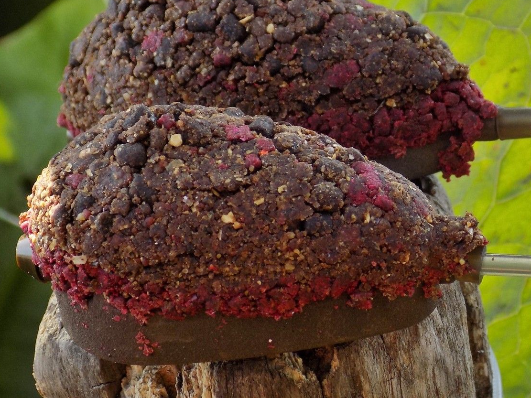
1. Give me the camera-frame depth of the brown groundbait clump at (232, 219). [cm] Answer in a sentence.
From the viewpoint of this photo, the brown groundbait clump at (232, 219) is 15.9 cm away.
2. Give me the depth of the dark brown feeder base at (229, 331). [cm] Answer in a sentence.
From the viewpoint of this photo, the dark brown feeder base at (229, 331) is 16.1 cm away.
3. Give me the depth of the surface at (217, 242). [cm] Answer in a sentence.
From the viewpoint of this photo, the surface at (217, 242) is 15.9 cm away.
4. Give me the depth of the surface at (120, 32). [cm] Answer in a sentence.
From the viewpoint of this photo, the surface at (120, 32) is 17.9 cm away.
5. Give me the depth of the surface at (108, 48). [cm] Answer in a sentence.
From the viewpoint of this photo, the surface at (108, 48) is 17.9 cm away.
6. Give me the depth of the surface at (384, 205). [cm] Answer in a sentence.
From the viewpoint of this photo, the surface at (384, 205) is 16.2 cm away.
